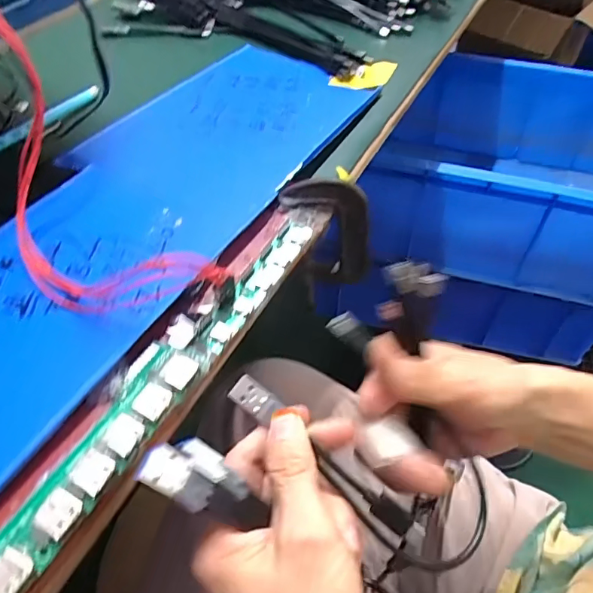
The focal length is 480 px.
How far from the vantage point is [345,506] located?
0.213 m

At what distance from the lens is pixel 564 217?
54.2 cm

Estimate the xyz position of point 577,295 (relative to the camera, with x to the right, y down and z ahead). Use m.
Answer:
(0.376, -0.002, 0.624)

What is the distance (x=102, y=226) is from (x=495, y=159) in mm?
749

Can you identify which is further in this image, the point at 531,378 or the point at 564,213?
the point at 564,213

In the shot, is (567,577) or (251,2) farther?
(251,2)

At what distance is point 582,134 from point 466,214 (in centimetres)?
37.9

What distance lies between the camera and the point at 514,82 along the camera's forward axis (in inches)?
28.83

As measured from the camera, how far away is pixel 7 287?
265 millimetres

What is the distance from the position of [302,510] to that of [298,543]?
0.040 ft

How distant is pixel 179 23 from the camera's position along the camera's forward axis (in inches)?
19.37

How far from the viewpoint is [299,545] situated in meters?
0.178

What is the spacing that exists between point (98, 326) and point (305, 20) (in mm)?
412

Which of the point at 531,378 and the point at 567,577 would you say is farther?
the point at 567,577

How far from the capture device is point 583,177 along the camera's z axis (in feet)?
2.669

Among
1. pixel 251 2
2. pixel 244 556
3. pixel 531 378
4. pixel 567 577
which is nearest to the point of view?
pixel 244 556

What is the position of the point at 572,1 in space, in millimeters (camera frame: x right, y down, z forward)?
(1057, -1130, 1755)

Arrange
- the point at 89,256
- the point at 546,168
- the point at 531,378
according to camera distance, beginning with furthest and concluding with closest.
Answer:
the point at 546,168
the point at 89,256
the point at 531,378

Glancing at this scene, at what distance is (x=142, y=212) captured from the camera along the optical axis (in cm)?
30.5

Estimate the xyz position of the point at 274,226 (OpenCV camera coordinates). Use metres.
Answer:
(-0.013, -0.045, 0.311)

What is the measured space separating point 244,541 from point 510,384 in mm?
144

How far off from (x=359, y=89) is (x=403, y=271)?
25.4 centimetres

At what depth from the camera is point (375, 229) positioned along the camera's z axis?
0.651m
